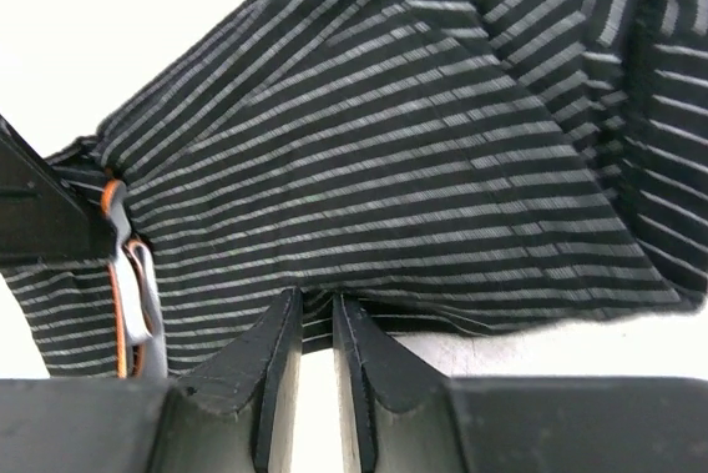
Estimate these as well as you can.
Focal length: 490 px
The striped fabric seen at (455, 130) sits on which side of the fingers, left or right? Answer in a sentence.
Measured against the claw, the striped fabric seen at (455, 130) lies right.
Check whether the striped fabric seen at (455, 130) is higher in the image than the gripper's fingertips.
Yes.
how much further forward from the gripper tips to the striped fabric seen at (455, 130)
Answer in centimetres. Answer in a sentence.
For the fingertips to be even with the striped fabric seen at (455, 130), the arm must advance 1.3 centimeters.
